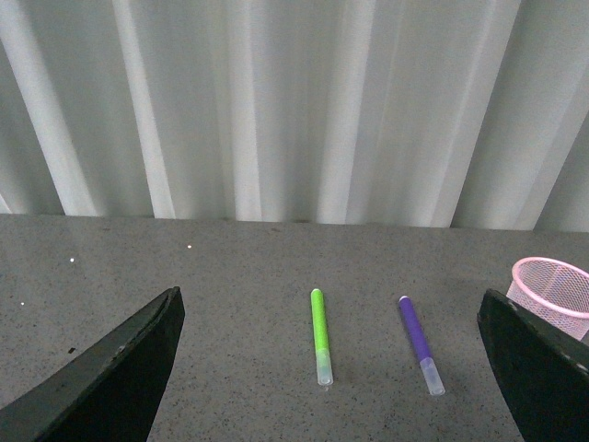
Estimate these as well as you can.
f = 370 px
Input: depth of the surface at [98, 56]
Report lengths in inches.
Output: It's roughly 21.1 inches from the lens.
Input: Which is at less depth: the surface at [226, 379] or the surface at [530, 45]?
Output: Pretty sure it's the surface at [226, 379].
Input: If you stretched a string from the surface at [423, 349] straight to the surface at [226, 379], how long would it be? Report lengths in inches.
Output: Roughly 8.7 inches in a straight line.
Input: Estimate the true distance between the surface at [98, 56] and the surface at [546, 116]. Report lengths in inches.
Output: I'd say 26.5 inches.
